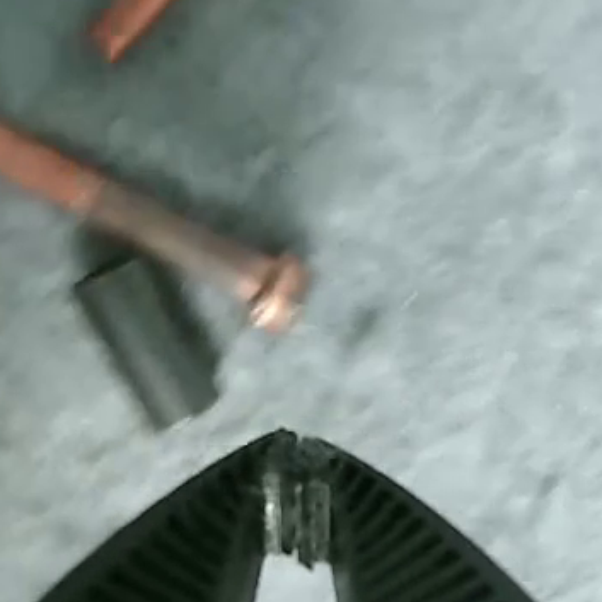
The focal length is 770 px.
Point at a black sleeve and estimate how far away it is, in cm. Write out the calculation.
Location: (150, 345)
Edges: (110, 263), (197, 415)
Span in the image = sqrt((197 - 110)**2 + (415 - 263)**2) = 175 px
Physical span ~ 3.5 cm
Distance = focal length * physical span / span in the image = 770 * 3.5 / 175 = 15.4 cm
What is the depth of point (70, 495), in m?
0.169
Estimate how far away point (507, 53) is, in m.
0.164
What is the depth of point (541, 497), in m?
0.186
